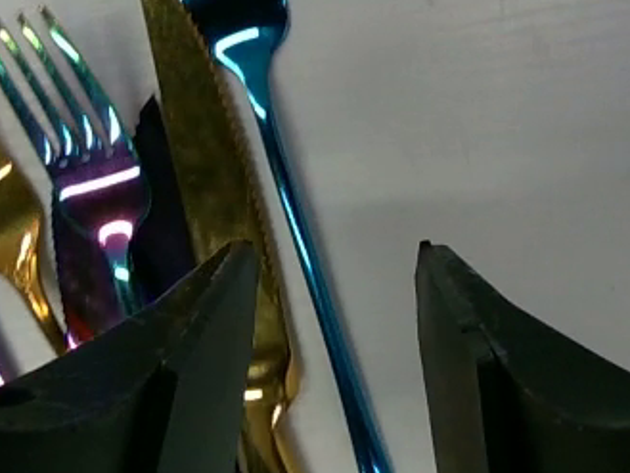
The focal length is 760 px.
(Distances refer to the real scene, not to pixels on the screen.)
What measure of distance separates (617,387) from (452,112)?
11.1 cm

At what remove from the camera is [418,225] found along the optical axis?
18.9cm

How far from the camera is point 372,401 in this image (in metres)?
0.208

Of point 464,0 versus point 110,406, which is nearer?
point 110,406

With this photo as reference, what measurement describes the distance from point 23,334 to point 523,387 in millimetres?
164

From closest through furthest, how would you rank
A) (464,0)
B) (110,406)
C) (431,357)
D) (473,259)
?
(110,406) → (431,357) → (464,0) → (473,259)

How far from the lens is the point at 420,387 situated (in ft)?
0.673

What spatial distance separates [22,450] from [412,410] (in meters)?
0.170

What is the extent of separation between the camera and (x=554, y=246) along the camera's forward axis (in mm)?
189

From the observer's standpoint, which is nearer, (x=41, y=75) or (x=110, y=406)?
(x=110, y=406)

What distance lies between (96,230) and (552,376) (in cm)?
13.7

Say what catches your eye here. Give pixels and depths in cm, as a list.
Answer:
- purple fork (81, 169): 18.6 cm
- gold knife (196, 119): 18.0 cm

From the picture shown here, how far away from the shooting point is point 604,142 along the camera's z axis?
0.586 feet

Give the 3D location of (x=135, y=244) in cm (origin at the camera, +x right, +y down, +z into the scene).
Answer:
(-4.5, 0.2, 19.2)

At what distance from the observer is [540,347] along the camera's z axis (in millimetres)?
91

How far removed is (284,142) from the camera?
18.3 centimetres

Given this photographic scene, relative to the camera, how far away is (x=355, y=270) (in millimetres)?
194

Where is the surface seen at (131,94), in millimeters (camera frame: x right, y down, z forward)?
(-45, -34, 181)
